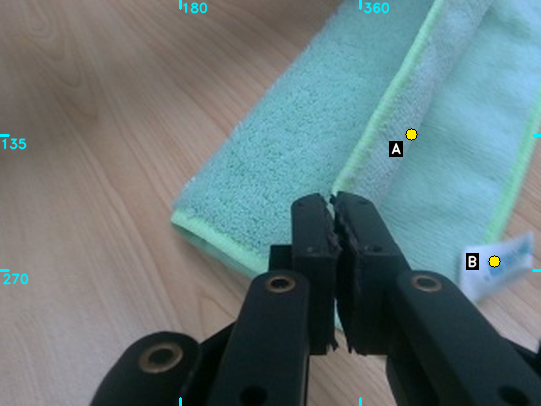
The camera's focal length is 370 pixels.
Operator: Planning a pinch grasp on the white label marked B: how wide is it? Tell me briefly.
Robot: Around 0.7 in across.
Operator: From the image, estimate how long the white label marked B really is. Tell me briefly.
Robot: Estimated 1.3 in.
